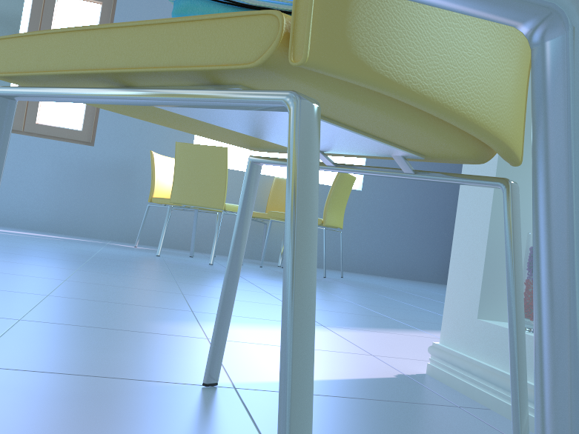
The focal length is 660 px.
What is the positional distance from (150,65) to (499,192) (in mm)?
805

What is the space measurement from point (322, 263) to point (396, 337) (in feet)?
12.6

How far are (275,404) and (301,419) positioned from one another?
0.52 m

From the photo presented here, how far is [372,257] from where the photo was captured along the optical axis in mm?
5694

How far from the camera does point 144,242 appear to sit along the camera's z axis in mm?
5269

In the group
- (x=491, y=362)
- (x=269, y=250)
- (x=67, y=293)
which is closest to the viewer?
(x=491, y=362)

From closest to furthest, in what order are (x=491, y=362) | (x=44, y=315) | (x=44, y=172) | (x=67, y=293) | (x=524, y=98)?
1. (x=524, y=98)
2. (x=491, y=362)
3. (x=44, y=315)
4. (x=67, y=293)
5. (x=44, y=172)

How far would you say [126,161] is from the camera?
17.2ft

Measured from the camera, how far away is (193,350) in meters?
1.18

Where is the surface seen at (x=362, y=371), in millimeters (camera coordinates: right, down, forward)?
(134, 282, 1201)

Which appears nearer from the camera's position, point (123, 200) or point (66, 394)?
point (66, 394)

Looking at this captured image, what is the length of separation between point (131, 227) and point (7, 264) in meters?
3.04

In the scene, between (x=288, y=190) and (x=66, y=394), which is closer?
(x=288, y=190)

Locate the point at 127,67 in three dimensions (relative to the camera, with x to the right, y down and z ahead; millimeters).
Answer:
(-126, -116, 514)

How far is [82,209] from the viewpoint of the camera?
5.16m

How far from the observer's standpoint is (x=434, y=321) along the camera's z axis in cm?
232

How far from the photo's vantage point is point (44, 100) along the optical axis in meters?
0.61

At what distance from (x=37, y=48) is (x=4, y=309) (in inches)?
34.8

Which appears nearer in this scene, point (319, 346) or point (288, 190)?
point (288, 190)

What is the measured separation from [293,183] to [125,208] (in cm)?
501

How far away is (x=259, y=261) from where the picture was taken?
17.5ft

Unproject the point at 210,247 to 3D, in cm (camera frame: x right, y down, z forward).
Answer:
(-65, 25, 539)

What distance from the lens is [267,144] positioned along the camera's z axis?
830 millimetres
